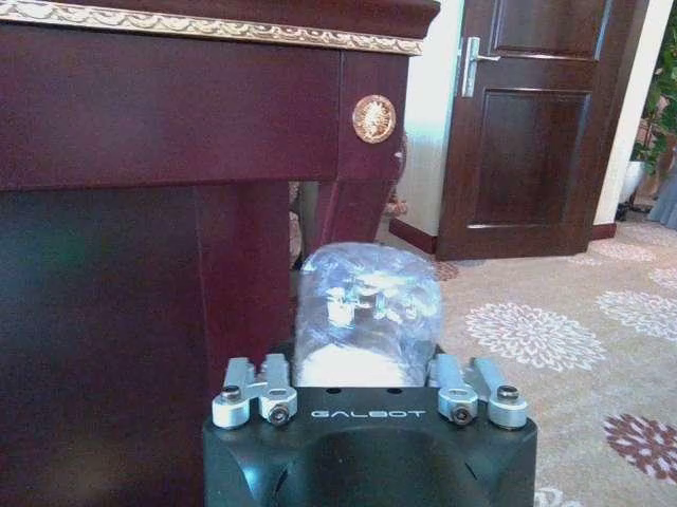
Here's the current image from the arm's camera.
- depth to the point at 457,184 (m): 1.73
